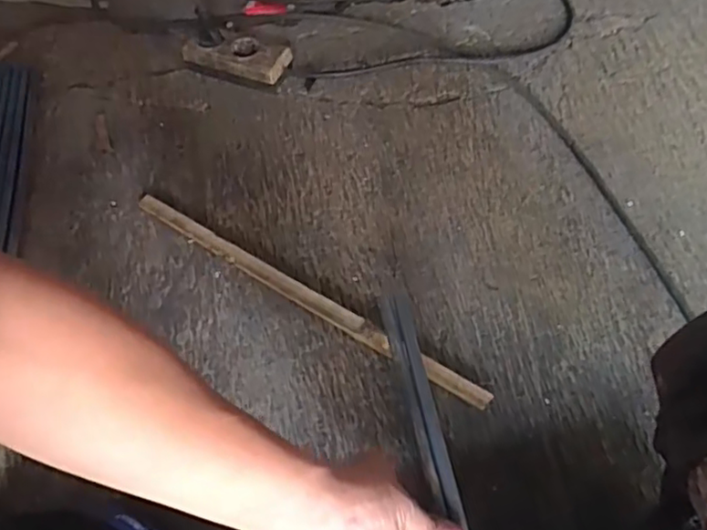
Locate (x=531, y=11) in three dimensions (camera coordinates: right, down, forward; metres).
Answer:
(0.261, -0.372, 0.922)

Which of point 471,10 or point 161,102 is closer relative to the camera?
point 161,102

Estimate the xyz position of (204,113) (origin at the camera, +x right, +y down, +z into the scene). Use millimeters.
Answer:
(-193, -196, 813)

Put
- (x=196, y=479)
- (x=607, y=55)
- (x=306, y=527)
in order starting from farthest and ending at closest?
(x=607, y=55) > (x=306, y=527) > (x=196, y=479)

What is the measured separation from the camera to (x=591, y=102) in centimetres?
82.0

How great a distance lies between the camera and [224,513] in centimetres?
36.5

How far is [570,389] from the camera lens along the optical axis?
0.597 meters

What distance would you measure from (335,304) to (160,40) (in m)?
0.514

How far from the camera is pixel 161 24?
0.934m

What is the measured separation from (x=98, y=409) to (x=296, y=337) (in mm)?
336

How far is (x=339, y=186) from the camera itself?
739 mm

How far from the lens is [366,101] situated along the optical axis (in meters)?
0.816

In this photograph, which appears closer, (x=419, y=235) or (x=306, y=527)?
(x=306, y=527)

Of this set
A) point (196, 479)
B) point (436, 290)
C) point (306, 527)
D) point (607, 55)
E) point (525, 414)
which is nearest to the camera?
point (196, 479)

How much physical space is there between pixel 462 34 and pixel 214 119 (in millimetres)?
367

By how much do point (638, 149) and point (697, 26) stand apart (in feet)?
0.900

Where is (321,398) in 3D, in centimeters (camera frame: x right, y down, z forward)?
(-3.0, 12.6, 59.4)

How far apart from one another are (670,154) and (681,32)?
0.785ft

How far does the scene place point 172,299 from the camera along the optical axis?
2.177 ft

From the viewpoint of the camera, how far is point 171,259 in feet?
2.242

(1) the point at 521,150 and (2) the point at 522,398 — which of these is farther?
(1) the point at 521,150

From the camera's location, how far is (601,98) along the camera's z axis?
32.33 inches

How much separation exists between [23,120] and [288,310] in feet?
1.425
